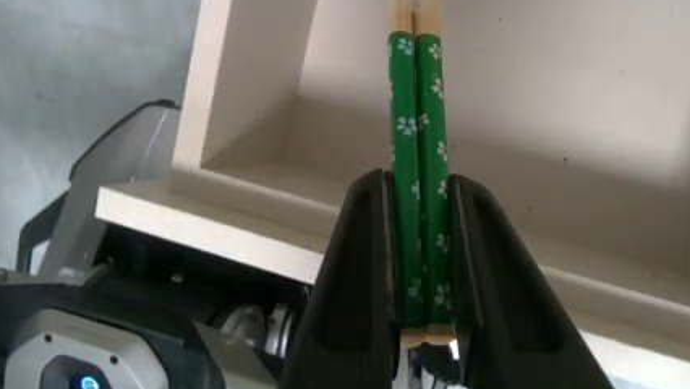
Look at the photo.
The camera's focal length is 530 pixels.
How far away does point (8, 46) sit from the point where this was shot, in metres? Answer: 0.947 m
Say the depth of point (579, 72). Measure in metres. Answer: 0.392 m
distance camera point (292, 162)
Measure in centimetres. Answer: 42.9 cm
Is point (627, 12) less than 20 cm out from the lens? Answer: nope
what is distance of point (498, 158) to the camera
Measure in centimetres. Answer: 40.6 cm
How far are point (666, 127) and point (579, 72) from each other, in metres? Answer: 0.077 m
